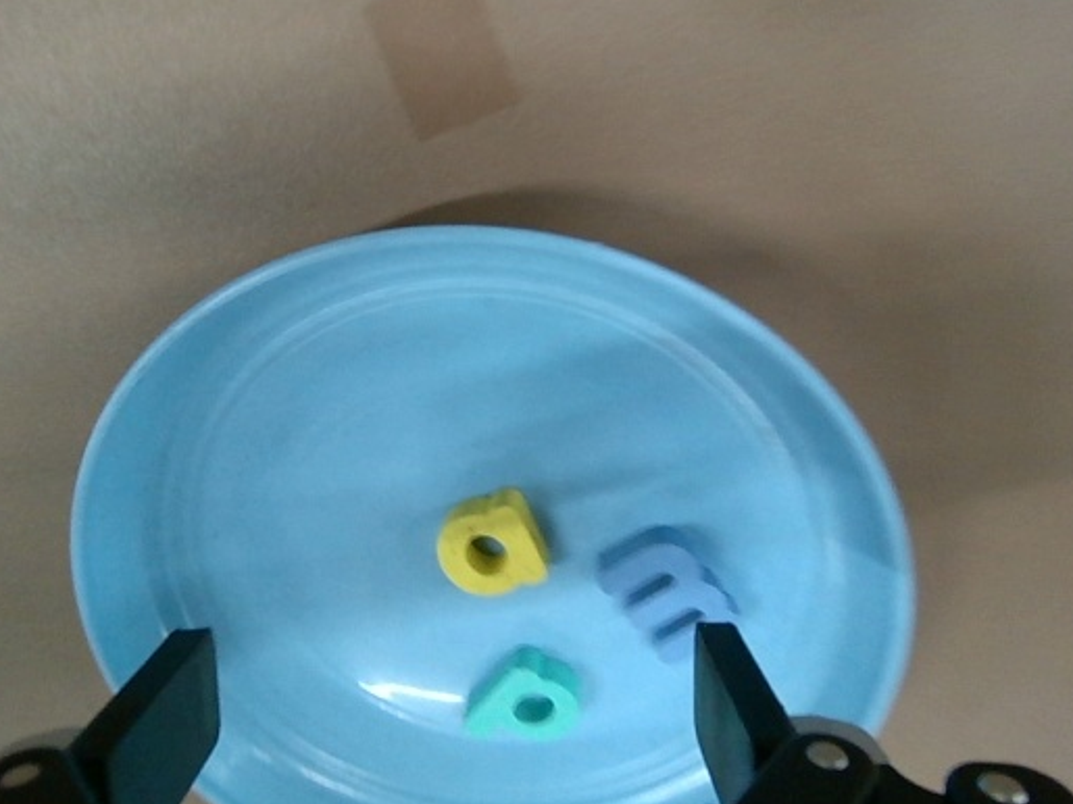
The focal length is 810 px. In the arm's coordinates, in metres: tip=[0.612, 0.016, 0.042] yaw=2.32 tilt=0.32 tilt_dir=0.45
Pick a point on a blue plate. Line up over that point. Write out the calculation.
Blue plate: at (257, 369)
Going straight down, the gripper lands at: (482, 535)
Error right in the image ≈ -0.052 m
Error up in the image ≈ 0.041 m
Image right, in the arm's axes = (cos(yaw), sin(yaw)) = (cos(2.32), sin(2.32)) = (-0.681, 0.732)
Image up, in the arm's axes = (-sin(yaw), cos(yaw)) = (-0.732, -0.681)
Move = error right * image right + error up * image up = -0.052 * (-0.681, 0.732) + 0.041 * (-0.732, -0.681) = (0.005, -0.066) m
Goal = tip + move = (0.612, 0.016) + (0.005, -0.066) = (0.617, -0.050) m
Distance to move = sqrt(0.005^2 + (-0.066)^2) = 0.066 m
Lined up to begin with (within 0.02 m)? 0.066 >= 0.02, so no
